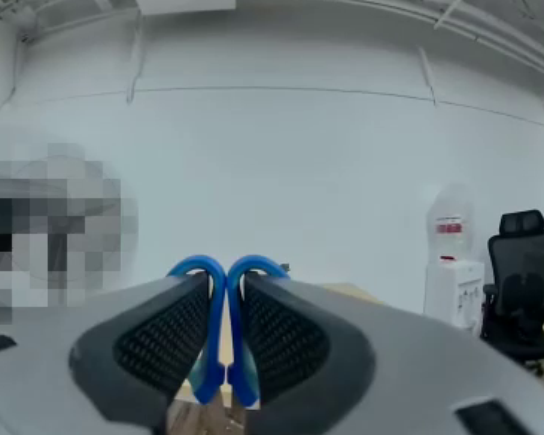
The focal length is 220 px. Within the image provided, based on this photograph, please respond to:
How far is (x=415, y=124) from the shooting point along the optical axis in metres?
1.509

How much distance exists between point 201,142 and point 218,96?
37.2 centimetres

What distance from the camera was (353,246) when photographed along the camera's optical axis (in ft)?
4.668

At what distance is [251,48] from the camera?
1.425 meters

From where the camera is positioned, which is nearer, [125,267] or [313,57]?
[125,267]

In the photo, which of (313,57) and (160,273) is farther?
(313,57)

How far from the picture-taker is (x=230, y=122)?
138.4 centimetres

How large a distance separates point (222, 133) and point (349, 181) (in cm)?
88.5

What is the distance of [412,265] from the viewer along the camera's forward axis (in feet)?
4.775

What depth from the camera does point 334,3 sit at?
1.522 m

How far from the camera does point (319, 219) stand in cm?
141.1

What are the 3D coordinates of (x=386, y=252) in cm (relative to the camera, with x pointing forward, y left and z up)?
(144.2, -73.2, -24.3)

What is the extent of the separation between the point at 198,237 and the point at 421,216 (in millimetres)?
1468

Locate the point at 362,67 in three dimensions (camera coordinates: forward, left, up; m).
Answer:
(1.500, -0.772, 1.129)

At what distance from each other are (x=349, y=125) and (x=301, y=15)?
1.136 meters

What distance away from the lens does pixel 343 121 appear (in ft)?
4.779

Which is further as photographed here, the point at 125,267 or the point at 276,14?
the point at 276,14

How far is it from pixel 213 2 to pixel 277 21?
58.9 centimetres

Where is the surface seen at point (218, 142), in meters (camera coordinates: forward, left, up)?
(1.371, 0.344, 0.482)

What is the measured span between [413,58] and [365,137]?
3.358ft

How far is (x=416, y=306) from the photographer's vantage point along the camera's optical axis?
1.448m
